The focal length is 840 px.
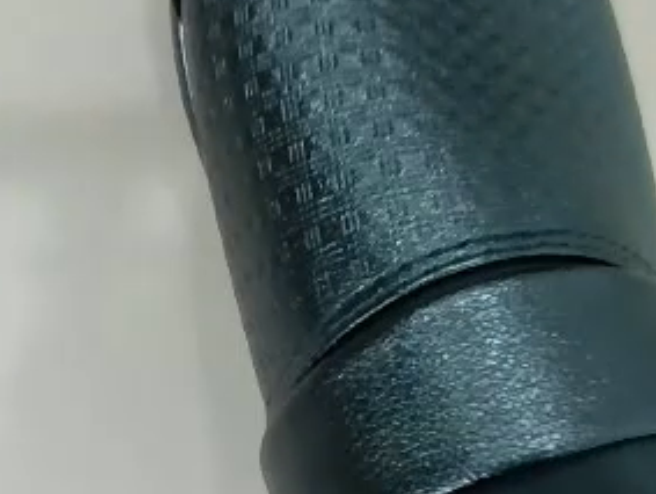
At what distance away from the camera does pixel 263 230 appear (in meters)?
0.115

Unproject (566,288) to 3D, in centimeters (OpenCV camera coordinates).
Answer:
(2.8, 0.4, 9.8)

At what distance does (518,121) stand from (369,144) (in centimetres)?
2.0

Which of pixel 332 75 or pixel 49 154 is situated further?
pixel 49 154

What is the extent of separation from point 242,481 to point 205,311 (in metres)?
0.052

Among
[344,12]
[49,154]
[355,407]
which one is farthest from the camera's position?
[49,154]

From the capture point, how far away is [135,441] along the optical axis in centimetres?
23.2

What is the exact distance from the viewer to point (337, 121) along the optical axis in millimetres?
112

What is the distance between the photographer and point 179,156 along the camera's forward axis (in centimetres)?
22.1

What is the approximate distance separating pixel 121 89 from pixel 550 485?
16.6cm

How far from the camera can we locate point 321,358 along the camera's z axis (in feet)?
0.338

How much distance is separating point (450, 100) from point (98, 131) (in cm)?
13.2

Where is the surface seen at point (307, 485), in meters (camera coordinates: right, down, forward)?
(-0.002, 0.029, 0.099)

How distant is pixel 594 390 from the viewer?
0.091m

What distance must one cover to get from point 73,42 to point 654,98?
0.166m

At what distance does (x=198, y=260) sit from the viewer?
227mm

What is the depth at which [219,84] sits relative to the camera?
12.5 cm

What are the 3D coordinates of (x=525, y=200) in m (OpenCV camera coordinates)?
(0.025, -0.006, 0.105)

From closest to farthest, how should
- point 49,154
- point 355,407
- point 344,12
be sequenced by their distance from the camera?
point 355,407, point 344,12, point 49,154

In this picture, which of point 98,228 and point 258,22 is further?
point 98,228

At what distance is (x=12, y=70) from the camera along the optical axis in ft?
0.692

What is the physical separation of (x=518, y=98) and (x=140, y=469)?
0.168m

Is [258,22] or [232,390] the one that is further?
[232,390]
